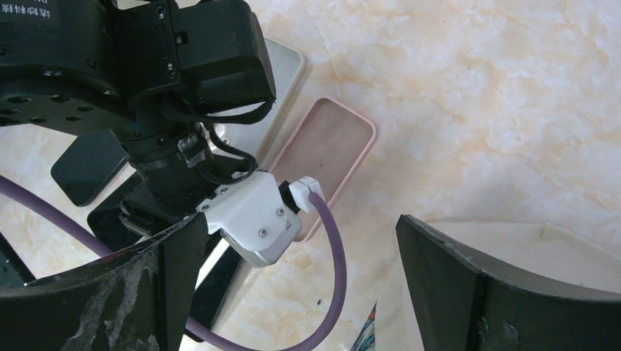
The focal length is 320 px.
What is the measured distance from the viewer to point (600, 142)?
0.29 metres

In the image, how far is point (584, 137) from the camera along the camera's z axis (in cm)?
29.5

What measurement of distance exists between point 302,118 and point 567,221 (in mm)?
279

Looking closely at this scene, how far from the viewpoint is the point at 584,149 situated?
0.964ft

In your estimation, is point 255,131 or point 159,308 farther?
point 255,131

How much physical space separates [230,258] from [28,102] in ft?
0.84

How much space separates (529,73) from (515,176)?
0.10 meters

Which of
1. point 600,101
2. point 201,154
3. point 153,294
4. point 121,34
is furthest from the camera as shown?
point 600,101

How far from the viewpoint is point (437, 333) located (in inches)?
4.13

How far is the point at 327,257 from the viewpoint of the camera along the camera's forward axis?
13.31 inches

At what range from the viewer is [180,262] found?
0.381 ft

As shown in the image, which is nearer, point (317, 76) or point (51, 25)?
point (51, 25)

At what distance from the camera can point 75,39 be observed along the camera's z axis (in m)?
0.13

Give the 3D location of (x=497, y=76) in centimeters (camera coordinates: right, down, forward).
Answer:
(18.6, -10.1, 31.2)

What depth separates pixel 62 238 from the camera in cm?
41.1

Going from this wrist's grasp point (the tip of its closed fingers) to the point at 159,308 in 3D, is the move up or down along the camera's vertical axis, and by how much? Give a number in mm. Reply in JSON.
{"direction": "down", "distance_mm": 21}

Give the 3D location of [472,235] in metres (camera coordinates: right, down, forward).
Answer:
(0.149, 0.053, 0.290)

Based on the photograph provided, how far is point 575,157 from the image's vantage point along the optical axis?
295 mm

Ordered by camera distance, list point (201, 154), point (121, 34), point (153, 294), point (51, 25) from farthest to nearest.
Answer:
1. point (201, 154)
2. point (121, 34)
3. point (51, 25)
4. point (153, 294)

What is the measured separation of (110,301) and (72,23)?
0.400 feet

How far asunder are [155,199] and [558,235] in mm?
338

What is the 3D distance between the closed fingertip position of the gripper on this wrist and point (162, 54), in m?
0.12

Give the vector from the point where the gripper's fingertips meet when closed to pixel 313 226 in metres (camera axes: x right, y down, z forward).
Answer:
(0.006, 0.031, 0.190)

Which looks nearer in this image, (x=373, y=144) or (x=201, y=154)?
(x=201, y=154)

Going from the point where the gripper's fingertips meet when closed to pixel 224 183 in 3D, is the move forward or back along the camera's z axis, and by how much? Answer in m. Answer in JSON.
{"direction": "forward", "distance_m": 0.081}

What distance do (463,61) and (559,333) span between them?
1.056 feet

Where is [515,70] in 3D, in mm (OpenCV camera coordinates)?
(203, -106, 309)
